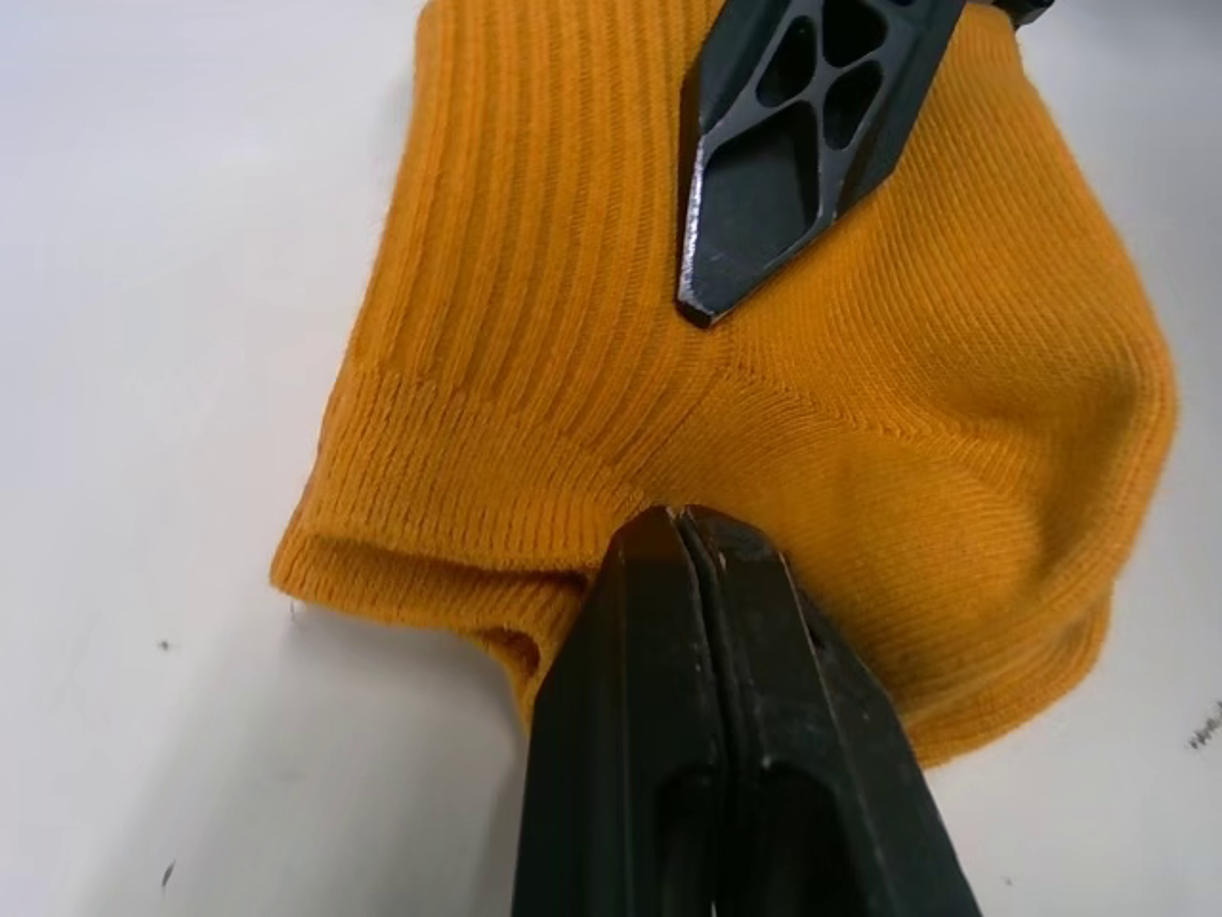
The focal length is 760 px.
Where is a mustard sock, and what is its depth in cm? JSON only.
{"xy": [936, 409], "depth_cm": 9.7}
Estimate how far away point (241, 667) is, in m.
0.098
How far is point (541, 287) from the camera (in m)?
0.091
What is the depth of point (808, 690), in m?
0.063
